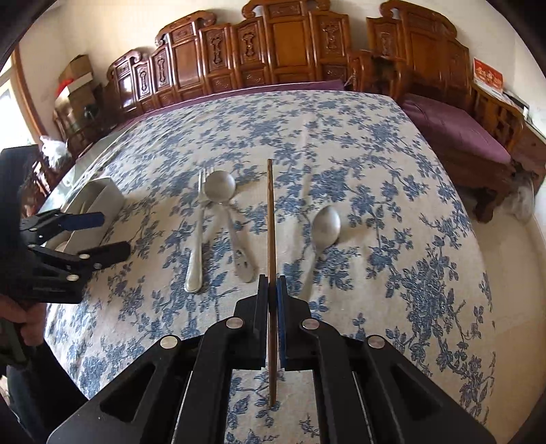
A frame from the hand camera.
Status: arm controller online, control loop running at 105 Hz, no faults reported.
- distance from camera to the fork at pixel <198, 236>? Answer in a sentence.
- That's 23.3 cm.
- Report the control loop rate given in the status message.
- The control loop is running at 105 Hz.
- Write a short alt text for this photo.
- A black gripper works above a table with a blue floral cloth and scattered utensils, with carved wooden benches behind.
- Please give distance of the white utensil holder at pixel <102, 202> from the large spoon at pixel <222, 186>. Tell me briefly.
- roughly 21.0 cm
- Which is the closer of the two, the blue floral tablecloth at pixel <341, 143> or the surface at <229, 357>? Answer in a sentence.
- The surface at <229, 357> is closer.
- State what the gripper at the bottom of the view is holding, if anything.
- It is holding a thin wooden stick that looks like a chopstick.
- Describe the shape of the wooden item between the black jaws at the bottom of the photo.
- Long, thin and straight
